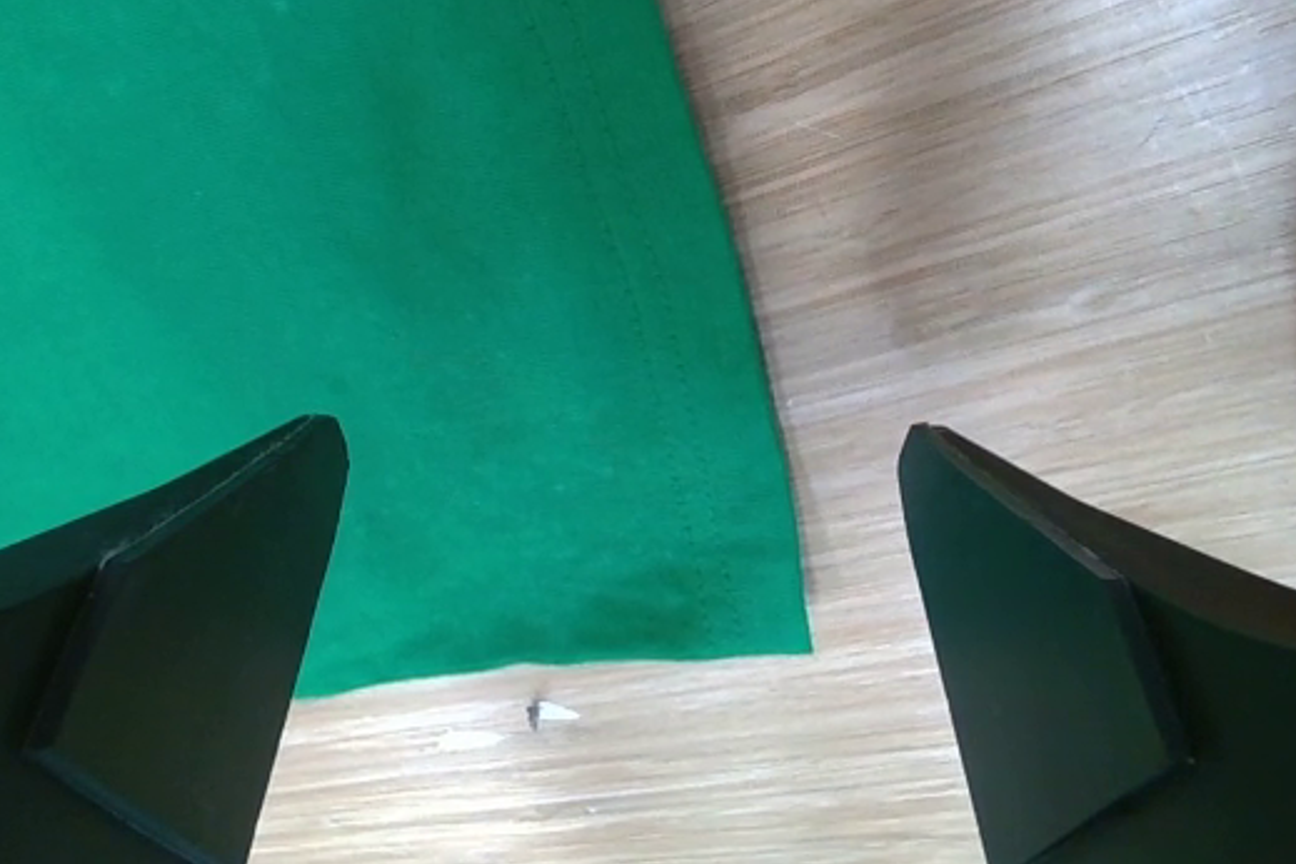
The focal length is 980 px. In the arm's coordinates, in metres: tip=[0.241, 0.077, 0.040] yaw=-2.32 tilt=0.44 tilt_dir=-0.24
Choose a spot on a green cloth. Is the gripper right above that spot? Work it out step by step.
Green cloth: at (260, 106)
Where the gripper would land: (654, 352)
Gap right in the picture ≈ -0.068 m
Gap up in the picture ≈ 0.041 m
Picture right, in the arm's axes = (cos(yaw), sin(yaw)) = (cos(-2.32), sin(-2.32)) = (-0.681, -0.732)
Picture up, in the arm's axes = (-sin(yaw), cos(yaw)) = (0.732, -0.681)
Move = gap right × picture right + gap up × picture up = -0.068 × (-0.681, -0.732) + 0.041 × (0.732, -0.681) = (0.076, 0.022) m
Target = tip + move = (0.241, 0.077) + (0.076, 0.022) = (0.317, 0.099) m
Length of the move = √(0.076² + 0.022²) = 0.079 m
Lined up (within 0.02 m)? 0.079 ≥ 0.02, so no
